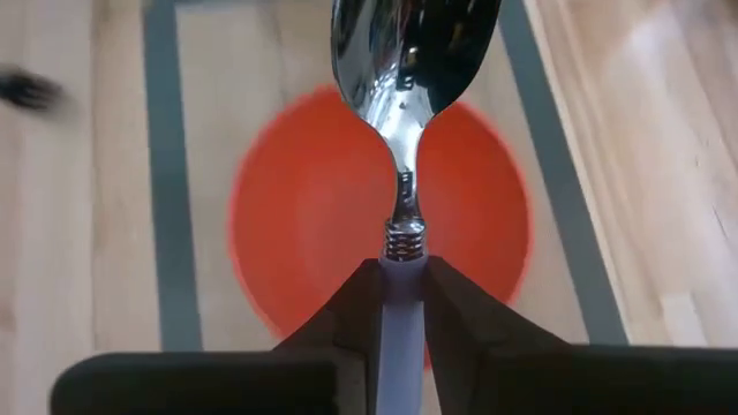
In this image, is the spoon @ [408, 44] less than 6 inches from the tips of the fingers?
Yep
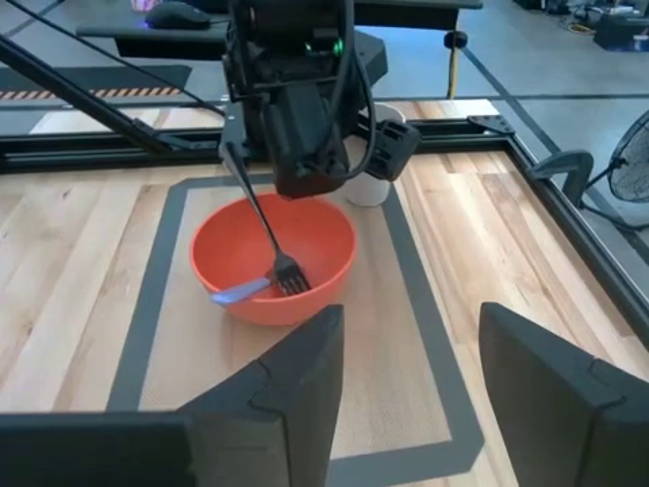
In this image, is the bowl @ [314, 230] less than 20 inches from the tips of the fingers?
Yep
